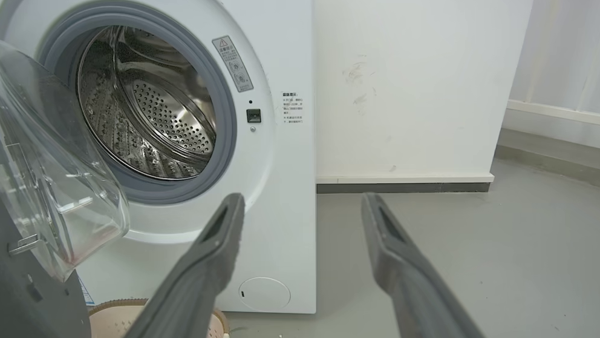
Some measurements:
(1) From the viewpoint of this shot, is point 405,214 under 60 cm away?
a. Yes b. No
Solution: b
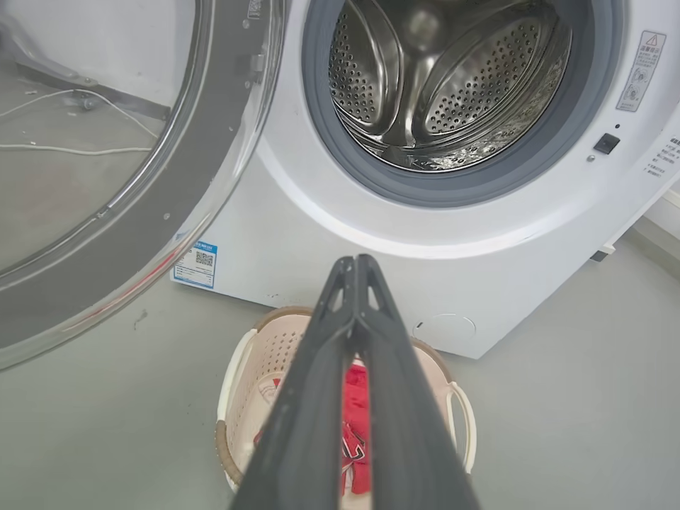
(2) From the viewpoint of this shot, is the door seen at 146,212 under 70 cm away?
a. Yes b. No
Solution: a
